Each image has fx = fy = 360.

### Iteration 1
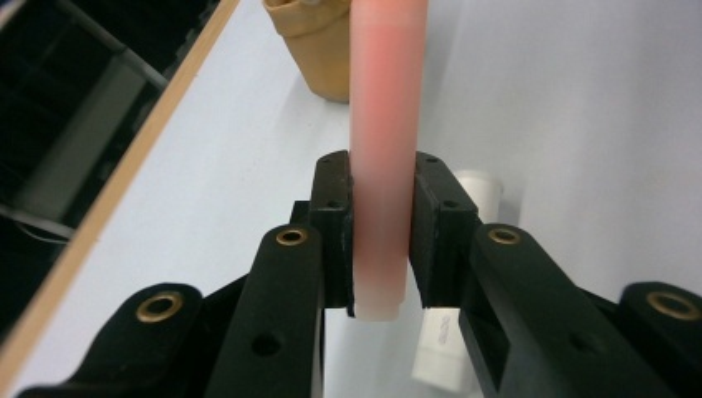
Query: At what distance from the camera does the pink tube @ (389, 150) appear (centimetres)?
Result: 9.0 centimeters
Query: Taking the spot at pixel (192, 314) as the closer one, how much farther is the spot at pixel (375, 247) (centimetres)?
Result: 3.7 centimeters
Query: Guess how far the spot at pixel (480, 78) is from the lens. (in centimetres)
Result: 21.2 centimeters
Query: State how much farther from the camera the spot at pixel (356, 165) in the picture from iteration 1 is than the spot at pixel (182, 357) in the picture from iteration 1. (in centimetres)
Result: 3.9 centimeters

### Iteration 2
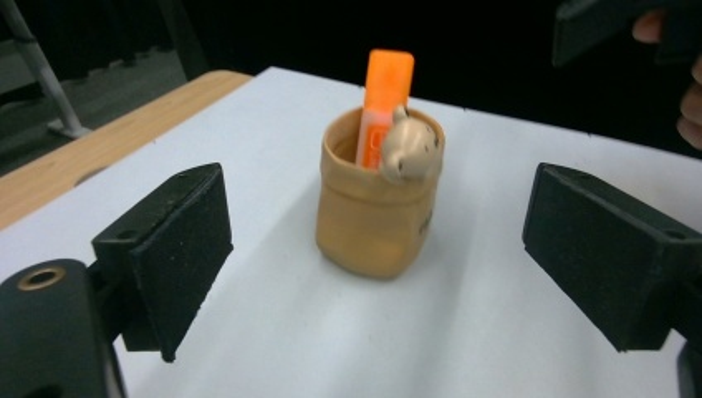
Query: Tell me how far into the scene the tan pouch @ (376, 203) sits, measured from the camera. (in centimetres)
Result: 18.8 centimeters
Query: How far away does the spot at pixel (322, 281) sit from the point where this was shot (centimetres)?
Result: 22.3 centimeters
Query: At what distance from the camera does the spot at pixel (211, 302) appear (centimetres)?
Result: 20.9 centimeters
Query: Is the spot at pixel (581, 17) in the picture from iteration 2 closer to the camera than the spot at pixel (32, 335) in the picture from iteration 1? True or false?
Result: true
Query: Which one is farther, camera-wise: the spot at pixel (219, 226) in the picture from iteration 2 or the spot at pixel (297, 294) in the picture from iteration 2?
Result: the spot at pixel (297, 294) in the picture from iteration 2
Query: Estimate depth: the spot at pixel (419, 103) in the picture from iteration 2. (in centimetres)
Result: 40.6 centimeters
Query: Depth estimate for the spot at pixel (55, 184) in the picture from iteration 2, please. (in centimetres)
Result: 31.0 centimeters
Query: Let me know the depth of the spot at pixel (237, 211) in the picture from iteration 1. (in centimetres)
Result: 26.3 centimeters
